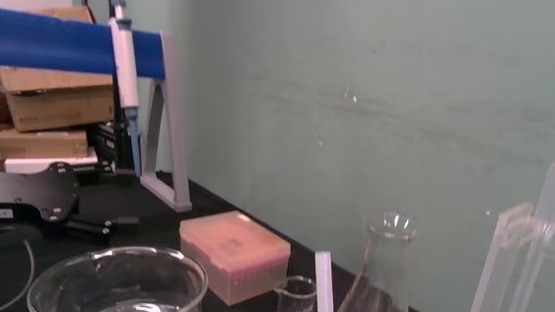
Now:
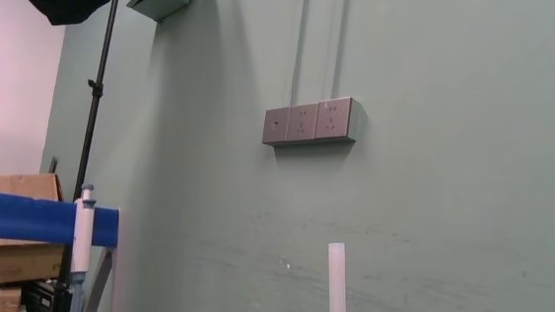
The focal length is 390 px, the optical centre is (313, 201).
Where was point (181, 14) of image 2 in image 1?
out of view
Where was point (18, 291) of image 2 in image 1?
[83, 134]
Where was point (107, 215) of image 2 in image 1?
[148, 40]
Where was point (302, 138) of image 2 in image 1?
out of view
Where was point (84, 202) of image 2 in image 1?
[118, 23]
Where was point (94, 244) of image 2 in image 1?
[140, 75]
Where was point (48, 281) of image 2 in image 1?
[108, 124]
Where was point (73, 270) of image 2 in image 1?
[123, 104]
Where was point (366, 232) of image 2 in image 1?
[455, 53]
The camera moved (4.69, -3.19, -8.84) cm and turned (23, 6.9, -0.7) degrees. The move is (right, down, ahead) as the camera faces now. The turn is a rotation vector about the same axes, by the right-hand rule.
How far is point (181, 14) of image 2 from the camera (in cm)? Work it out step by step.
Match in image 1: out of view, so can't triangulate
Depth by eye ≈ 146.0 cm
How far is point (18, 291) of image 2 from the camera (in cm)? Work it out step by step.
Match in image 1: (83, 134)
Lens distortion: small
Without the rotation = (83, 134) rotated by (-23, -6.9, 0.7) degrees = (11, 291)
Parallax in x = 11 − 18 = -7 px, too small to triangulate
Depth by eye ≈ 159.7 cm
